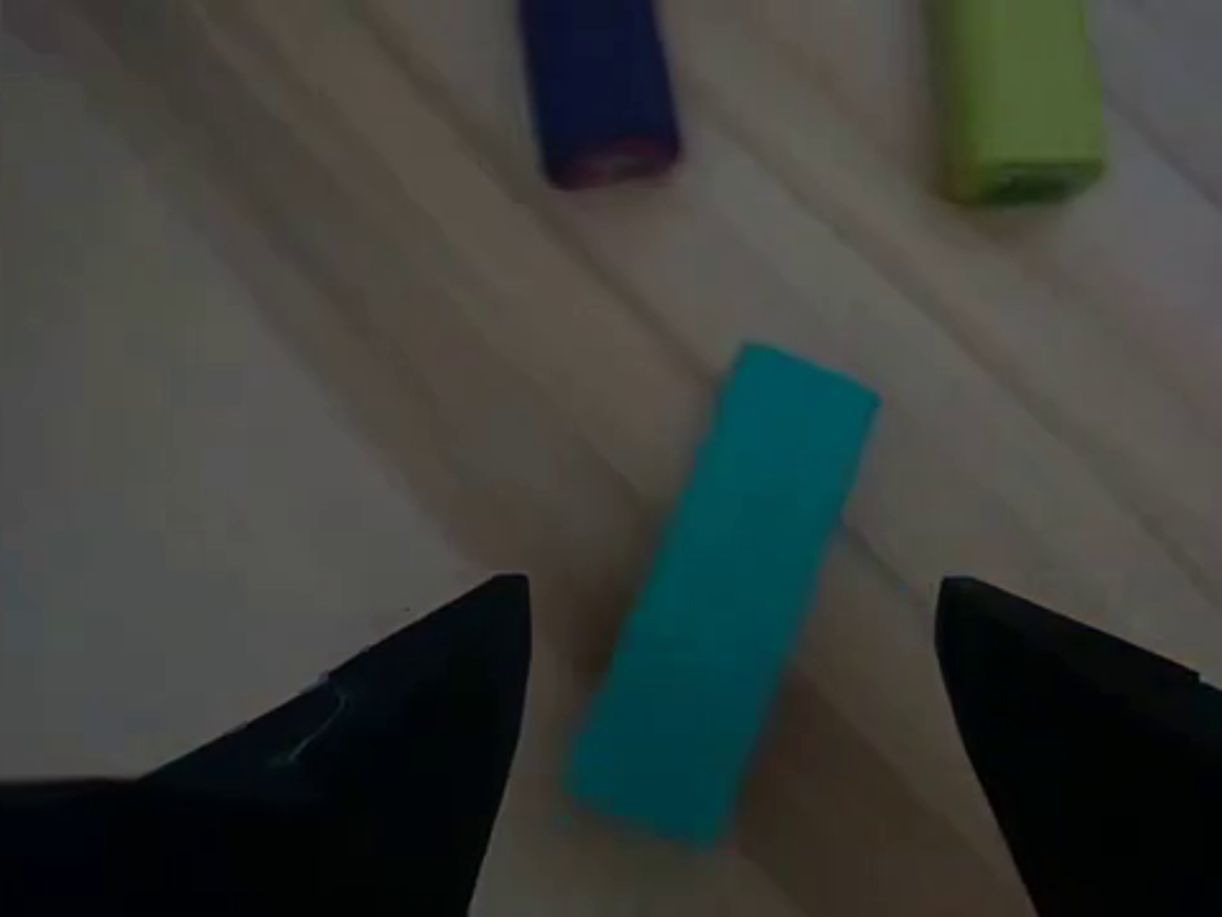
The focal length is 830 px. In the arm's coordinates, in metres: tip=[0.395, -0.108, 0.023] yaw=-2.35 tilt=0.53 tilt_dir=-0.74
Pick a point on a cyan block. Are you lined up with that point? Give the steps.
Cyan block: at (729, 587)
Where the gripper would land: (733, 602)
Error right in the picture ≈ -0.001 m
Error up in the picture ≈ 0.002 m
Picture right, in the arm's axes = (cos(yaw), sin(yaw)) = (cos(-2.35), sin(-2.35)) = (-0.703, -0.711)
Picture up, in the arm's axes = (-sin(yaw), cos(yaw)) = (0.711, -0.703)
Move = error right · picture right + error up · picture up = -0.001 · (-0.703, -0.711) + 0.002 · (0.711, -0.703) = (0.002, -0.001) m
Target = tip + move = (0.395, -0.108) + (0.002, -0.001) = (0.397, -0.109) m
Distance to move = √(0.002² + (-0.001)²) = 0.002 m
Lined up (within 0.02 m)? 0.002 < 0.02, so yes
